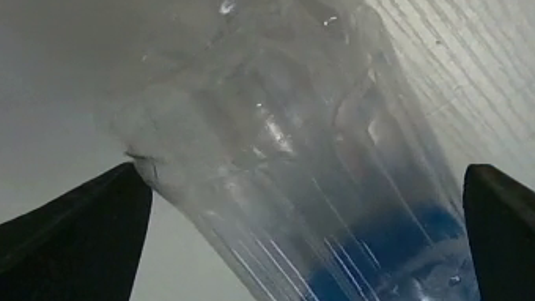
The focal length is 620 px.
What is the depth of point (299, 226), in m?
0.20
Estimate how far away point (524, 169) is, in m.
0.20
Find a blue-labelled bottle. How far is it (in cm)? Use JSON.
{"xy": [266, 112], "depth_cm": 18.0}
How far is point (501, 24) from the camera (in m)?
0.18
